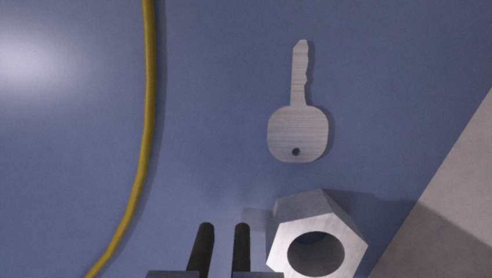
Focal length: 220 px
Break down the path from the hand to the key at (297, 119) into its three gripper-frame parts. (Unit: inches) right by 1.3, up by 2.1 and forward by 0.4
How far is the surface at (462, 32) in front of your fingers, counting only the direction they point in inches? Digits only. 0.4
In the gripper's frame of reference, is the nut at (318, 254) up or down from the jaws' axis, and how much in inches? down by 0.6
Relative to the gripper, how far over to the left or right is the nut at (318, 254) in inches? right by 1.8
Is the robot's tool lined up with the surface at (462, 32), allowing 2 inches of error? nope
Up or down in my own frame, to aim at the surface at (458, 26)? up
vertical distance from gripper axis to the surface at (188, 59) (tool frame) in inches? up by 3.1
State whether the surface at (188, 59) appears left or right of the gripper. left
